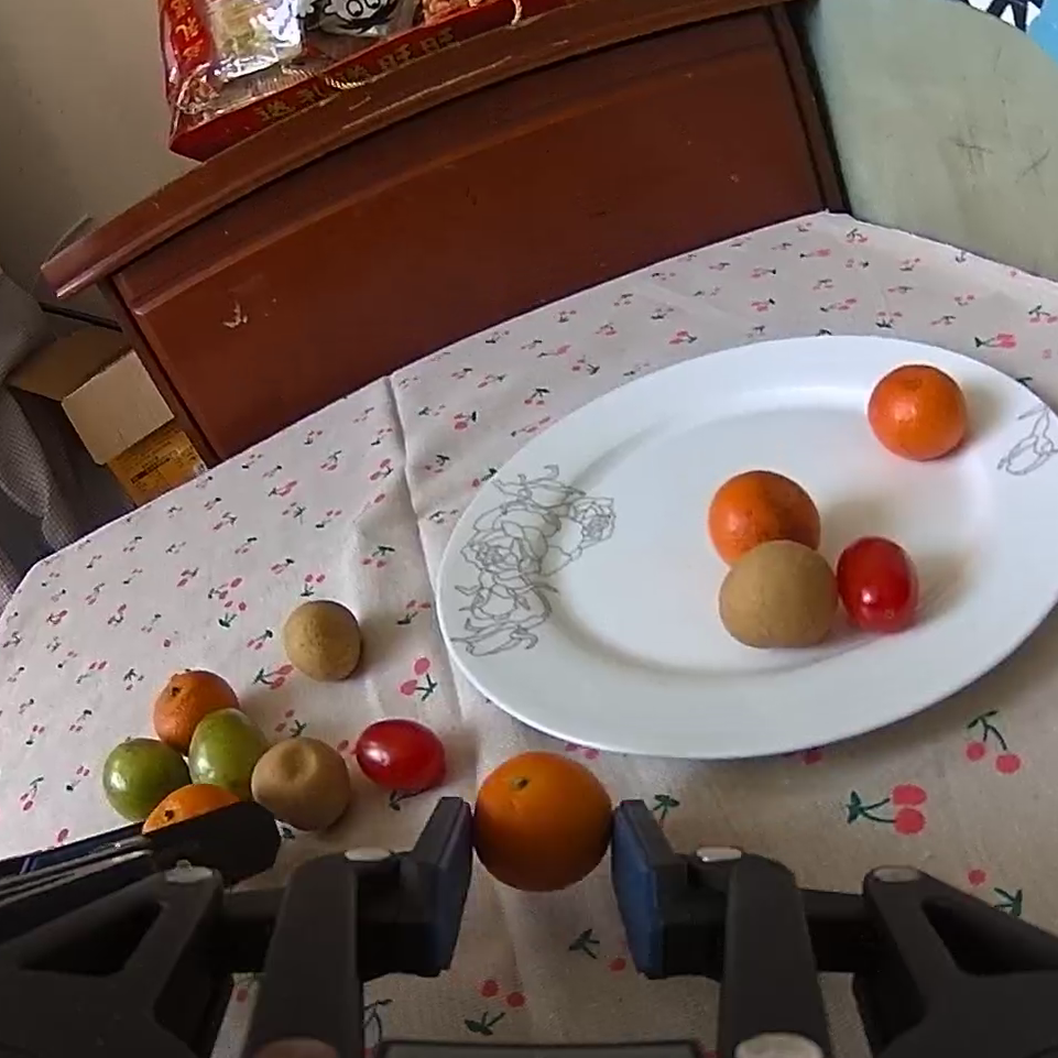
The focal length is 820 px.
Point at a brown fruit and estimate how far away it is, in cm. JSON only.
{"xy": [776, 598], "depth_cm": 19.1}
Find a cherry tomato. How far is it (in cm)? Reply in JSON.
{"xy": [874, 574], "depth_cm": 18.6}
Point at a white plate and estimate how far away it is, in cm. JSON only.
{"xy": [580, 574], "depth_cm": 26.0}
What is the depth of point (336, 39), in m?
0.511
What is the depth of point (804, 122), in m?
0.420
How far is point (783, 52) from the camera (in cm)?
39.0
